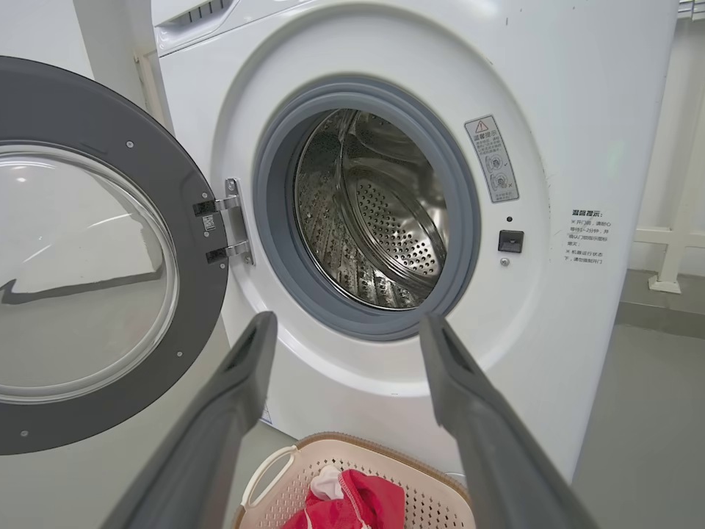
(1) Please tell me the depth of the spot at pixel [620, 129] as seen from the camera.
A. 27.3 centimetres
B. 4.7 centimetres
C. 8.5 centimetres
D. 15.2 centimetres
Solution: A
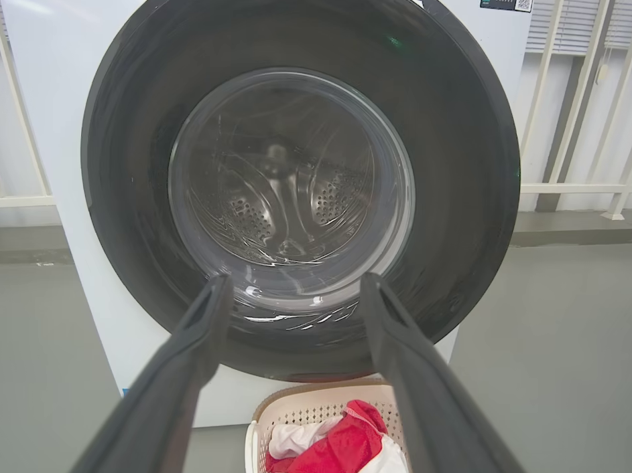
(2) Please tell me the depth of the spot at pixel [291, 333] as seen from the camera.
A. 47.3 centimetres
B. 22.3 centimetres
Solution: A
